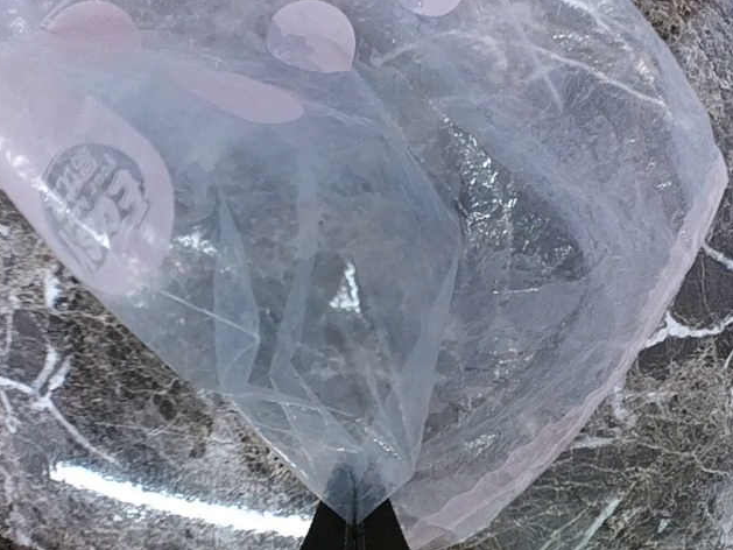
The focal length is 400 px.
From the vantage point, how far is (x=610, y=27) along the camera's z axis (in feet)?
0.49

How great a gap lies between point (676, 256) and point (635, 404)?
68 mm

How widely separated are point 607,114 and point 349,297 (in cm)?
13.8

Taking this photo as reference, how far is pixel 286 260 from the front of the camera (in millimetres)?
136

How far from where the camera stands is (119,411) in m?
0.13

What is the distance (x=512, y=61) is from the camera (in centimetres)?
14.4

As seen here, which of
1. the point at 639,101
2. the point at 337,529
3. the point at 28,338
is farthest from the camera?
the point at 639,101

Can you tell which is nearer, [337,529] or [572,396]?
[337,529]

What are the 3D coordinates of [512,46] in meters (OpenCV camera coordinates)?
(0.063, -0.098, 0.144)

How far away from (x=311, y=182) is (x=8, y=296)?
0.14 metres

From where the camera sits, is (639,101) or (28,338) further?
(639,101)

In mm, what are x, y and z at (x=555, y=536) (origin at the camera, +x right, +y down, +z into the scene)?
(81, 111, 132)

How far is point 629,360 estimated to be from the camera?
0.453ft

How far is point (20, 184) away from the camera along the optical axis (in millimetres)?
127

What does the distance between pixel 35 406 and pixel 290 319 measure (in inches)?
4.90

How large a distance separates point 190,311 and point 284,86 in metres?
0.09

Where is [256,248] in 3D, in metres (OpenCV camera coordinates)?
(-0.038, -0.009, 0.136)

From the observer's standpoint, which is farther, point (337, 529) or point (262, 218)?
point (262, 218)

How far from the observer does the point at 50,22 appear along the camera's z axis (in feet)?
0.43

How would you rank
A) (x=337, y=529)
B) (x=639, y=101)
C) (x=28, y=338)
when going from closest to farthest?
(x=337, y=529)
(x=28, y=338)
(x=639, y=101)

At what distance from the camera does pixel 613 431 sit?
0.14 metres

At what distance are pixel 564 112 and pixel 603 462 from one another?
5.77 inches

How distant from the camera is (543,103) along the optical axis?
0.14m
